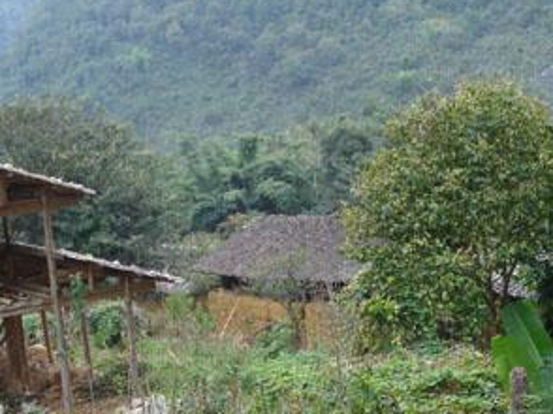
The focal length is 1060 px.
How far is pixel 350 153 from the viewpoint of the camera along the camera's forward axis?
35498 millimetres

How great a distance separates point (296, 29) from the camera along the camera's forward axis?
57730 millimetres

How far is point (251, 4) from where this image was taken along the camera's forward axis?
2415 inches

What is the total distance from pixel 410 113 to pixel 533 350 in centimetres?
739

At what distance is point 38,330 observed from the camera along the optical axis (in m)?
21.9

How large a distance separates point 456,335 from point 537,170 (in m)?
2.60

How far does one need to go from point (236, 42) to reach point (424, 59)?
12.6 metres

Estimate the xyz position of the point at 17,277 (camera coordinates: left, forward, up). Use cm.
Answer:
(368, 1495, -100)

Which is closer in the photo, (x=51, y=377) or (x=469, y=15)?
(x=51, y=377)

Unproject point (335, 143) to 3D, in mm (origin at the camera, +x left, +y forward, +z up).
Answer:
(-1987, 35915, 2106)

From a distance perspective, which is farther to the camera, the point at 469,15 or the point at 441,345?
the point at 469,15

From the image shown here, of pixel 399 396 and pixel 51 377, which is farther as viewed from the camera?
pixel 51 377

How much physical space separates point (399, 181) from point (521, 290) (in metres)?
3.41

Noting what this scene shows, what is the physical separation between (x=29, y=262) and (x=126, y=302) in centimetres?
164

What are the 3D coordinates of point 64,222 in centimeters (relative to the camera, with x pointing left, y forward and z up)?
(560, 2790, -42)

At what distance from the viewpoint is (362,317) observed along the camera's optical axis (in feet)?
45.0

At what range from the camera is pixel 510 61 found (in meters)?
46.2

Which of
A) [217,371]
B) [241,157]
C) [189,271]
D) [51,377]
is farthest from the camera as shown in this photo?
[241,157]

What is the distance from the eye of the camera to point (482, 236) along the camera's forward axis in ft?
44.7

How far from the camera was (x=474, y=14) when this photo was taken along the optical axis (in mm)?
53101

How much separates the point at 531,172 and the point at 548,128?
788 millimetres

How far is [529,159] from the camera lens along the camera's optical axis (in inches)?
539

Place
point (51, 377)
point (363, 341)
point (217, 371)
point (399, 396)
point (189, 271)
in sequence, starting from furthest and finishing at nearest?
point (189, 271), point (51, 377), point (363, 341), point (217, 371), point (399, 396)
